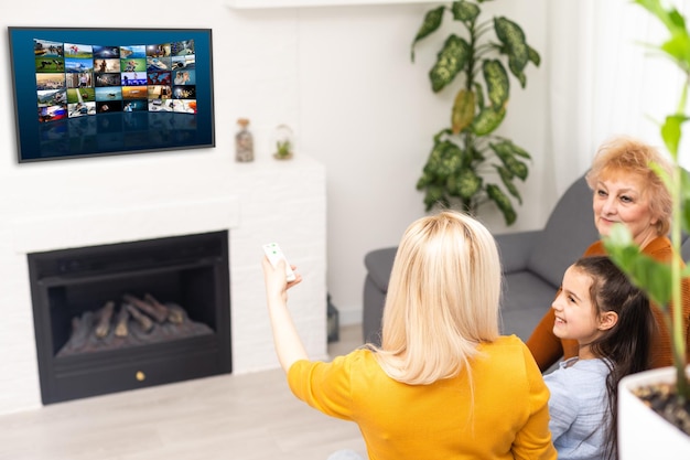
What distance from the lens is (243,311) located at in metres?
3.87

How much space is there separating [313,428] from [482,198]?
61.1 inches

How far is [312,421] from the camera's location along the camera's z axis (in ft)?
11.6

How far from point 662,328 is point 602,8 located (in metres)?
1.98

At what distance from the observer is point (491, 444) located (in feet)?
5.97

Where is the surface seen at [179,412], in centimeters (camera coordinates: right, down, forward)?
(-65, 71, 360)

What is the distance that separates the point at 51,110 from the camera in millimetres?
3531

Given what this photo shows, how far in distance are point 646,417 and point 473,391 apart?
2.26 feet

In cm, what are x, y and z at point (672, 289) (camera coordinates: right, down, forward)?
(38, 7, 107)

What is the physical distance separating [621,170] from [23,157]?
2243mm

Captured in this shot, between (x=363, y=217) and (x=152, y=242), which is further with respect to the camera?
(x=363, y=217)

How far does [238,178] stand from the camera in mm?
3699

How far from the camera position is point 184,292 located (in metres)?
3.94

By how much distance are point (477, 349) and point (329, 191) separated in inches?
98.4

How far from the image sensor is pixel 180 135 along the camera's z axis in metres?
3.77

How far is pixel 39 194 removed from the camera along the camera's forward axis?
3.43 metres

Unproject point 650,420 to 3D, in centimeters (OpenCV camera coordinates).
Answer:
(36, 22, 108)

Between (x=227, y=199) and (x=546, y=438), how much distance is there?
6.81 ft

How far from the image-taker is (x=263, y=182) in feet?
12.3

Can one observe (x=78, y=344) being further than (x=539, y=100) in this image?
No

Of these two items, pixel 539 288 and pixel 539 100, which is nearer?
pixel 539 288
